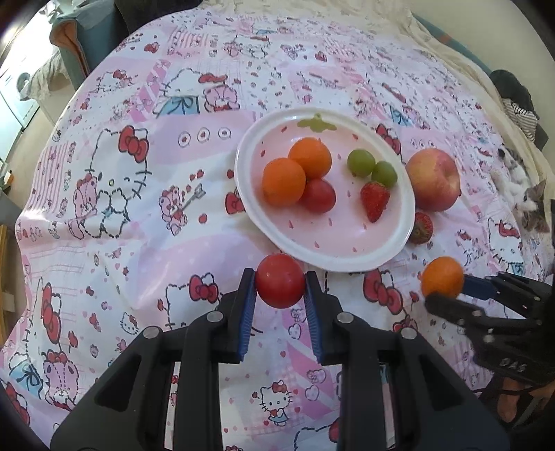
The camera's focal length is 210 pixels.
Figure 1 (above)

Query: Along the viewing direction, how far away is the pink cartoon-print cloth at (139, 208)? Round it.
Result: Approximately 0.17 m.
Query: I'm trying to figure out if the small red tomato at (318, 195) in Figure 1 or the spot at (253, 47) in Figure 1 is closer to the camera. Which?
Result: The small red tomato at (318, 195) in Figure 1 is in front.
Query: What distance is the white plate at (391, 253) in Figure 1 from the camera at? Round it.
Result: 0.18 m or so.
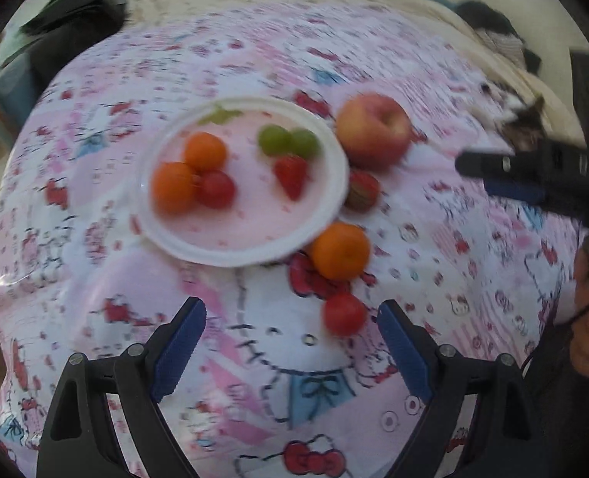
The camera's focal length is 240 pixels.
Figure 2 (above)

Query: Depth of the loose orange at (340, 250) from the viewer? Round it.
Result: Looks like 0.16 m.
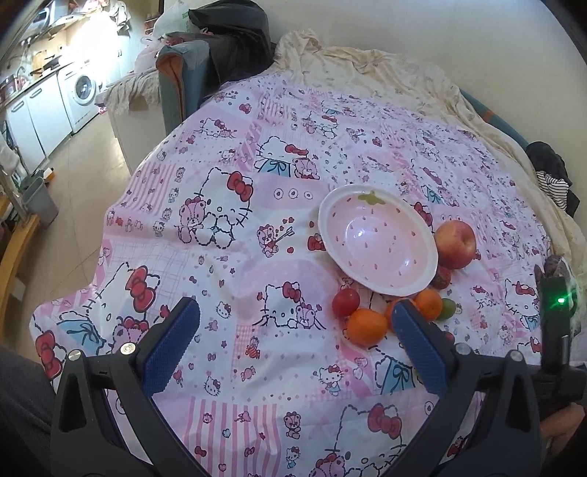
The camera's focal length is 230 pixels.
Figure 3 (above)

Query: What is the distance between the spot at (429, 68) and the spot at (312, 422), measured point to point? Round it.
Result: It's about 1.76 m.
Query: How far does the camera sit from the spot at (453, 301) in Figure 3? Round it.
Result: That's 0.25 m.
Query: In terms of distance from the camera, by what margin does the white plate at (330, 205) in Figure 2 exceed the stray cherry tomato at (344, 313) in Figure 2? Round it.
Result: 0.05 m more distance.
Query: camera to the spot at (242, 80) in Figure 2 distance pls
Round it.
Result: Maybe 0.26 m.
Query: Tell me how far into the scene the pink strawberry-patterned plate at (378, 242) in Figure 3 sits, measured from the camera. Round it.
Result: Its depth is about 0.33 m.
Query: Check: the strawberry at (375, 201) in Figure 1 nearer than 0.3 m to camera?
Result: Yes.
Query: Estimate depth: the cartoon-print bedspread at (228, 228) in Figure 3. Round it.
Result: The camera is 0.29 m from the cartoon-print bedspread at (228, 228) in Figure 3.
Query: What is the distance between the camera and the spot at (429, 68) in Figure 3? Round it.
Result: Looks like 0.99 m.
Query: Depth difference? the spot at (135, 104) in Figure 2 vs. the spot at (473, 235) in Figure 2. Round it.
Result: About 0.04 m further away.
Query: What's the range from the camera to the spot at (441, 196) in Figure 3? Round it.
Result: Somewhere near 0.41 m.
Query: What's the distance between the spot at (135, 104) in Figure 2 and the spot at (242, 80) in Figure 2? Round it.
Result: It comes to 0.15 m.
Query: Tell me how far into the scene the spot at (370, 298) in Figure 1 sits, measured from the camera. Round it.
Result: 0.18 m.
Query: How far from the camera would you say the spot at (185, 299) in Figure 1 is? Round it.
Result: I'd say 0.14 m.
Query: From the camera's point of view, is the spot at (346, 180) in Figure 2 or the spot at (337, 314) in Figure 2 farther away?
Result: Probably the spot at (346, 180) in Figure 2.
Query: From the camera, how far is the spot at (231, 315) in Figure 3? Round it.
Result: 0.22 m.
